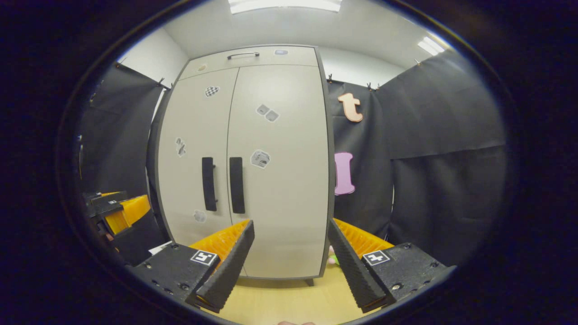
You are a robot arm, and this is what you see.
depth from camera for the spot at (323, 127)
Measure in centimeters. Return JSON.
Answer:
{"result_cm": 34.7}
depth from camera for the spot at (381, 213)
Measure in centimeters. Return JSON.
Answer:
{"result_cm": 92.9}
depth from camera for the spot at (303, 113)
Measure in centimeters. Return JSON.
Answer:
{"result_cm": 34.6}
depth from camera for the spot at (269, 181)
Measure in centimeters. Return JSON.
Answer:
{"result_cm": 34.0}
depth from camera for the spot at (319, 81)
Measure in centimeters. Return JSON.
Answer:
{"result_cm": 35.1}
